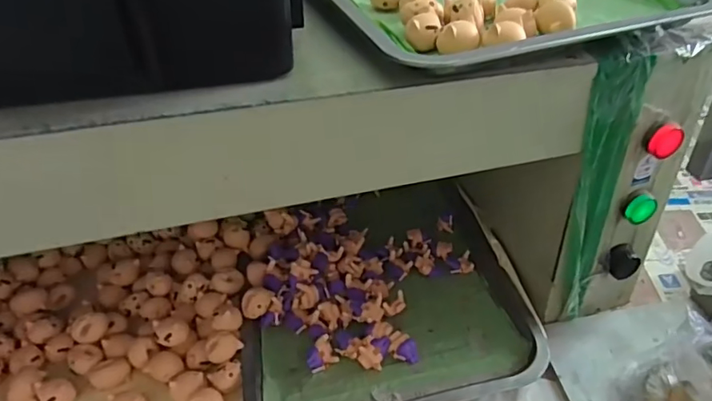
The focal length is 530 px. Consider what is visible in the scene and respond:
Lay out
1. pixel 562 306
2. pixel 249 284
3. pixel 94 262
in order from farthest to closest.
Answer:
pixel 94 262, pixel 249 284, pixel 562 306

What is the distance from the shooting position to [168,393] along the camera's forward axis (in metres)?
0.463

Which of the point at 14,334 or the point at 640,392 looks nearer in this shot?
the point at 640,392

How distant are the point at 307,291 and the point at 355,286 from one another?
0.152ft

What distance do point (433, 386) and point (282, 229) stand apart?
0.227 metres

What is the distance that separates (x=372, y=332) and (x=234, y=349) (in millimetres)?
120

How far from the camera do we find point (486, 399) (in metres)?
0.454

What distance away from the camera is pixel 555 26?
34.1 cm

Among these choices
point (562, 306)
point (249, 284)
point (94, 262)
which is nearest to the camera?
point (562, 306)

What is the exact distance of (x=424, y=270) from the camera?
548 millimetres

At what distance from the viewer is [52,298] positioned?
0.543 m

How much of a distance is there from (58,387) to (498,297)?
39.3 cm

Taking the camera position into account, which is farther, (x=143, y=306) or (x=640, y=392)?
(x=143, y=306)

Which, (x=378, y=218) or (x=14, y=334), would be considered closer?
(x=14, y=334)

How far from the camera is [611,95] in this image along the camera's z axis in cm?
34.9

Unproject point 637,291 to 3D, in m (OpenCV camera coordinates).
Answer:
(0.301, 0.098, 0.535)

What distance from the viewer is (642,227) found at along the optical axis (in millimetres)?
456

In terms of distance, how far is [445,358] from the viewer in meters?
0.476

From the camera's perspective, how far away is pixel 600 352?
46.9cm

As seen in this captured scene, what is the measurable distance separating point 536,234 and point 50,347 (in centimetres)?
46.2

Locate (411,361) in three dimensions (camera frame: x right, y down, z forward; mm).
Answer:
(51, 144, 471)

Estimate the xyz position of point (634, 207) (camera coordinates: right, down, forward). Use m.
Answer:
(0.232, 0.006, 0.418)

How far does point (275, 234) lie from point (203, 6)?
312mm
